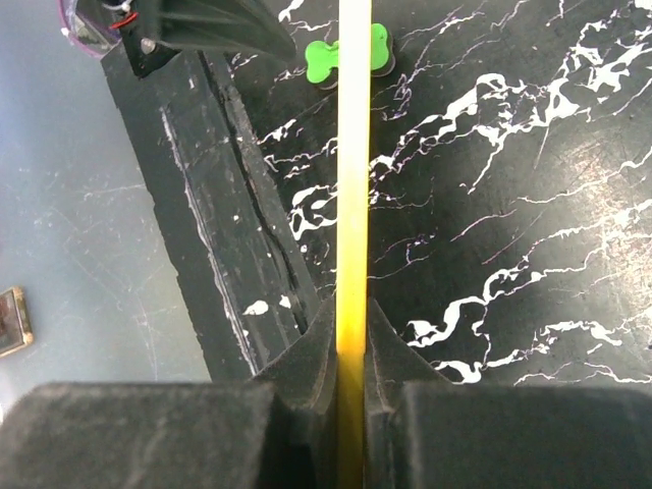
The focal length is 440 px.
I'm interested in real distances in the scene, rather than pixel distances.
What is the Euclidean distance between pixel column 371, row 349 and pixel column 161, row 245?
43.3 cm
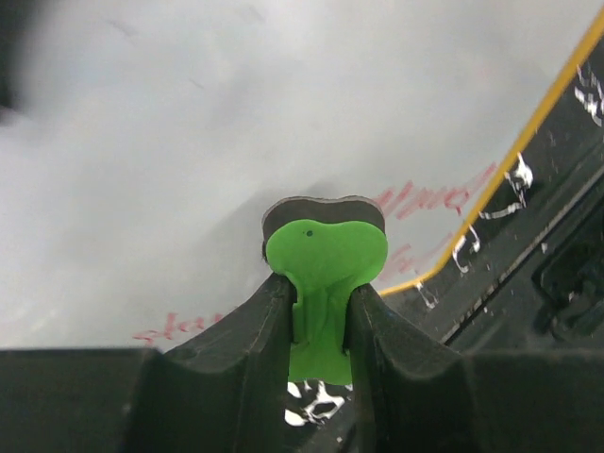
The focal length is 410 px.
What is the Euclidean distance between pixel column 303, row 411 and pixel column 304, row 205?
21.6 cm
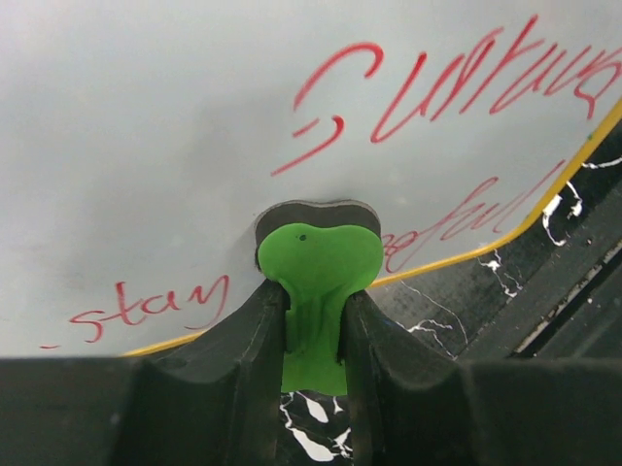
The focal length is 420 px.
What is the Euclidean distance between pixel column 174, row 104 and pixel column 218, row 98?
1.0 cm
